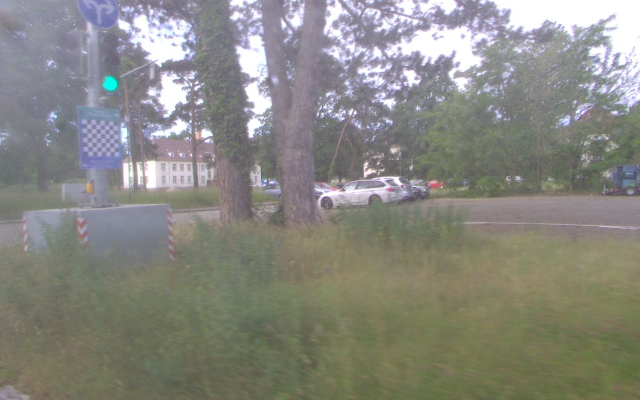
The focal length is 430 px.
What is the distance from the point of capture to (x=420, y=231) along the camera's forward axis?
253 inches

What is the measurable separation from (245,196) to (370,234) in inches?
122

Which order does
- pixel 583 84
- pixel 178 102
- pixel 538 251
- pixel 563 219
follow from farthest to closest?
pixel 178 102 → pixel 583 84 → pixel 563 219 → pixel 538 251

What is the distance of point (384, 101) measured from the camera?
14.8m

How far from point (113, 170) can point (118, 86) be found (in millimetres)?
1173

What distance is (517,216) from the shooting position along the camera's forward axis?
489 inches

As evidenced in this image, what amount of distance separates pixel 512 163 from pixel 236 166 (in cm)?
2347

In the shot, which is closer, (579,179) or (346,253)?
(346,253)

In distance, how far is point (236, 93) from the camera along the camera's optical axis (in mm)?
8778

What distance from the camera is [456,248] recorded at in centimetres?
626

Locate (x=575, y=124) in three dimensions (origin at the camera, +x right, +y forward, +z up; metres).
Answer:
(13.40, 22.21, 3.81)

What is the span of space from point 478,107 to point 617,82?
7.17 m

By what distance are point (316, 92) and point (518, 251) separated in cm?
539

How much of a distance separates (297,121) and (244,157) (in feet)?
4.49

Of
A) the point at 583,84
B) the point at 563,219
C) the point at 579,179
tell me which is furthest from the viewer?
the point at 579,179

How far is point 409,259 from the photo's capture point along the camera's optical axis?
5757 mm

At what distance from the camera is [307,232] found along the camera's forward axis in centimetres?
734

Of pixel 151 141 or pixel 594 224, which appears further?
pixel 151 141

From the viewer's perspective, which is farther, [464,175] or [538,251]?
[464,175]

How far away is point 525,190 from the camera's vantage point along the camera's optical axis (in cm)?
2715

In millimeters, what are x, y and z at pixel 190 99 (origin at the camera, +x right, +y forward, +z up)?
(-11892, 38659, 8847)

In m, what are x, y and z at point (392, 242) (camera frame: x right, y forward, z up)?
(1.12, 6.56, -0.62)

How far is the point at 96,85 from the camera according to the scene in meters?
6.10
